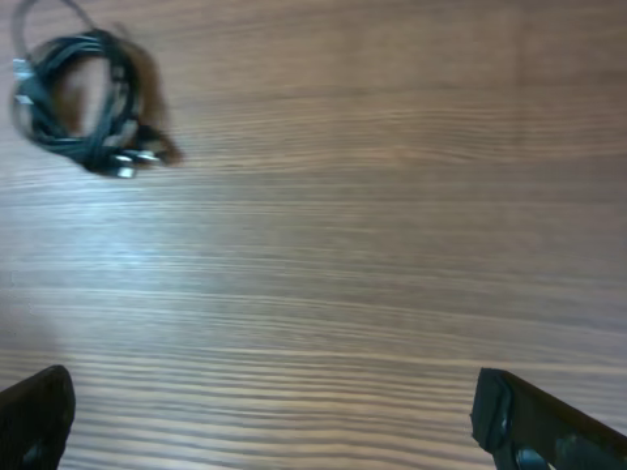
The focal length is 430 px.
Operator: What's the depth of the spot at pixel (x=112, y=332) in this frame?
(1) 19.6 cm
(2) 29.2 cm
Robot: 2
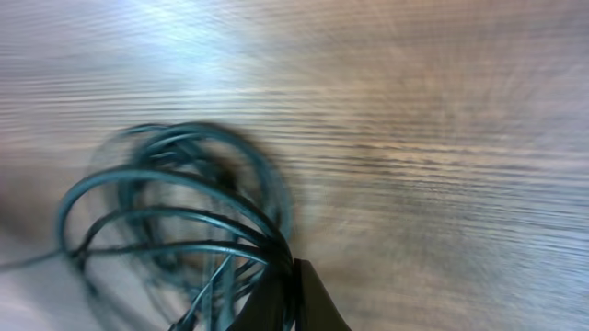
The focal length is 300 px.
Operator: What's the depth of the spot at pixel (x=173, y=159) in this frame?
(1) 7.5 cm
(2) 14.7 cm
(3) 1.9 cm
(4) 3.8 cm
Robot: 2
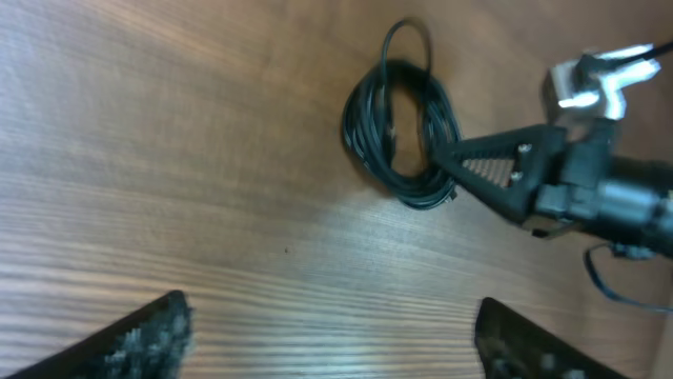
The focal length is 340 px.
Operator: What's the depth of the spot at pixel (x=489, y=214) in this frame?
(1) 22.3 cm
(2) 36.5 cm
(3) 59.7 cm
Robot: 2
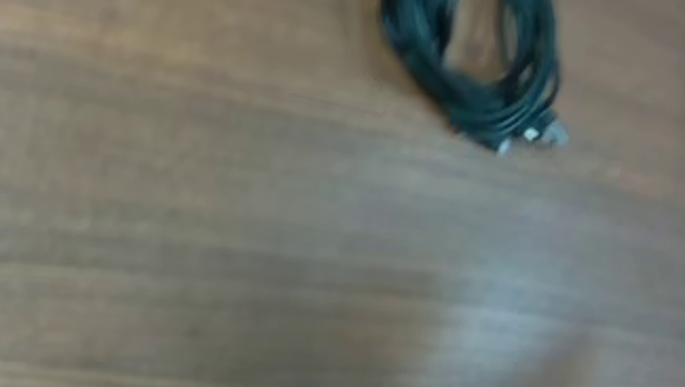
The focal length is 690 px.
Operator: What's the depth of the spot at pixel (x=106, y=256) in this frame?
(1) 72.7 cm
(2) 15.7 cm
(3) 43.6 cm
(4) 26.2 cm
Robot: 4
